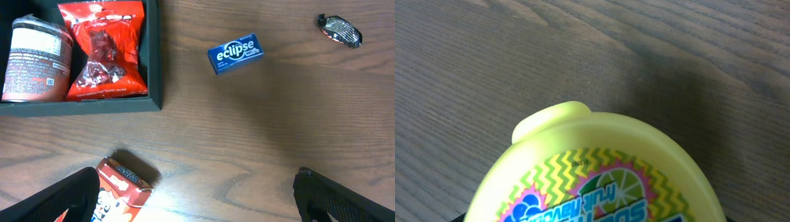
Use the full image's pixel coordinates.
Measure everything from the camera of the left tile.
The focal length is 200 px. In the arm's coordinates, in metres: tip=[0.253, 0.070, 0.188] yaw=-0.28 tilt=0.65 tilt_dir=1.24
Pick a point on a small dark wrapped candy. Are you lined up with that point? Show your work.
Small dark wrapped candy: pixel (340, 30)
Going straight down, the gripper lands at: (190, 164)
Offset right in the image: about 0.234 m
Offset up in the image: about 0.207 m
Image right, in the arm's axes = (cos(yaw), sin(yaw)) = (cos(-0.28), sin(-0.28)) = (0.961, -0.276)
Image up, in the arm's axes = (-sin(yaw), cos(yaw)) = (0.276, 0.961)
Move = offset right * image right + offset up * image up = 0.234 * (0.961, -0.276) + 0.207 * (0.276, 0.961) = (0.282, 0.134) m
Goal = tip + move = (0.253, 0.070) + (0.282, 0.134) = (0.535, 0.204) m
Distance to move = sqrt(0.282^2 + 0.134^2) = 0.312 m
Lined up (within 0.02 m)? 0.312 >= 0.02, so no
